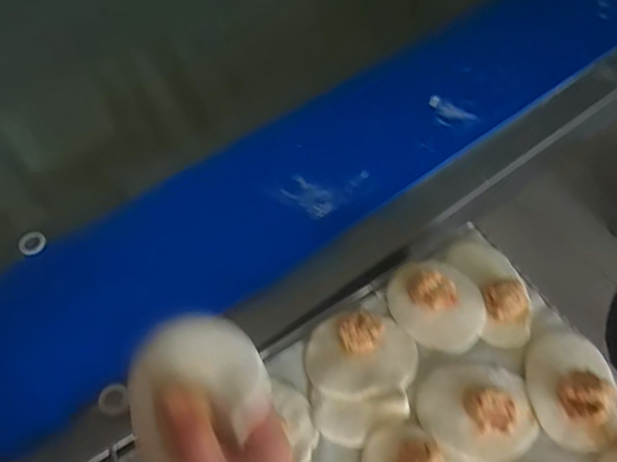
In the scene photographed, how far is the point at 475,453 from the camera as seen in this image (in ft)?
1.46

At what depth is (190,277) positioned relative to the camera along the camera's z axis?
66.6 centimetres

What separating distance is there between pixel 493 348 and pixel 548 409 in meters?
0.07

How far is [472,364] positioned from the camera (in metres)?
0.49

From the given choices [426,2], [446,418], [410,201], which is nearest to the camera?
[446,418]

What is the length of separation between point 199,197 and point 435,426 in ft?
1.24

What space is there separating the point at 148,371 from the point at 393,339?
258mm

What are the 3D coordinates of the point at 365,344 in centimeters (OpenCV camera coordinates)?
(5.5, 10.9, 48.0)

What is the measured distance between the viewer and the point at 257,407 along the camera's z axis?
1.000 feet

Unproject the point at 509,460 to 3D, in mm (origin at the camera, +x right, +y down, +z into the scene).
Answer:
(180, 205, 448)

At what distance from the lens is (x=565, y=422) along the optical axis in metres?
0.46

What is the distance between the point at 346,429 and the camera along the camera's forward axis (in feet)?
1.51

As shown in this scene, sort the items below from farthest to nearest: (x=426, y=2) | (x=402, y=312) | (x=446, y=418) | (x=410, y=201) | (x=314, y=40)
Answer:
(x=314, y=40) > (x=426, y=2) > (x=410, y=201) > (x=402, y=312) > (x=446, y=418)

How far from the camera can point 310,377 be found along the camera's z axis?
0.48 meters

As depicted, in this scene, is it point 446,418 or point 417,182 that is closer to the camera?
point 446,418

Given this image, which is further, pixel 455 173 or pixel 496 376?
pixel 455 173

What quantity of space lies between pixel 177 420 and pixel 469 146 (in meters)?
0.51

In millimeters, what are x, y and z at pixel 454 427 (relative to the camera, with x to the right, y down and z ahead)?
(132, 177, 452)

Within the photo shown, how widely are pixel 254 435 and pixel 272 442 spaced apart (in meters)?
0.01

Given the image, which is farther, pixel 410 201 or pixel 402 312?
pixel 410 201

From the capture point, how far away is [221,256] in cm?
66.0

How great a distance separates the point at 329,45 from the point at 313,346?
3.096ft

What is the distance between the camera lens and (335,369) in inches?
18.94
